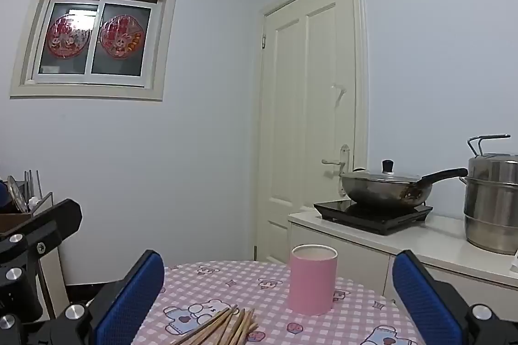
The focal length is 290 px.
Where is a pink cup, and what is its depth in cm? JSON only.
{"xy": [313, 263], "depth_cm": 43.6}
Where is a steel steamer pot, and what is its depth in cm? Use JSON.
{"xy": [512, 192], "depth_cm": 48.9}
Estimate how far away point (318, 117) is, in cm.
150.2
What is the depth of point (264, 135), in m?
1.911
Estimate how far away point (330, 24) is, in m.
1.405
